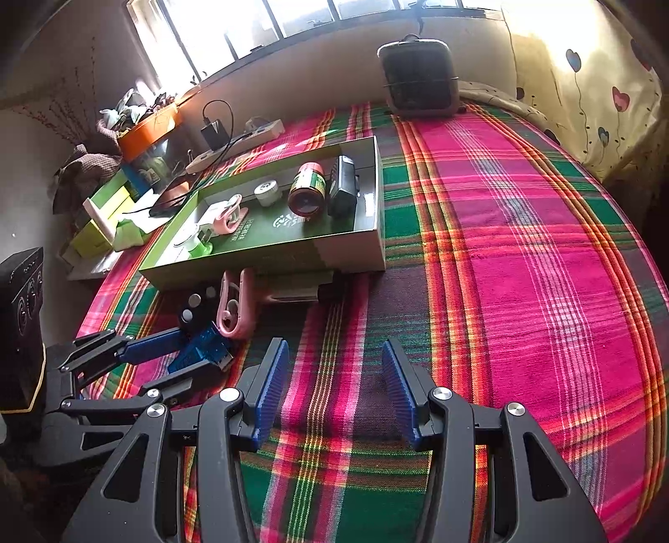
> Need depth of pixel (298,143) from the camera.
393 mm.
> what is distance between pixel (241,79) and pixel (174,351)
664 mm.
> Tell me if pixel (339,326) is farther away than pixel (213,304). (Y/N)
N.
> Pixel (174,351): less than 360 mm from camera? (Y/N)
Y.
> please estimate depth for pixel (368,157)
243 mm.
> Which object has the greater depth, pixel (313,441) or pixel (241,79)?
Pixel (241,79).
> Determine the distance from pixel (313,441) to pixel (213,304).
119 mm.
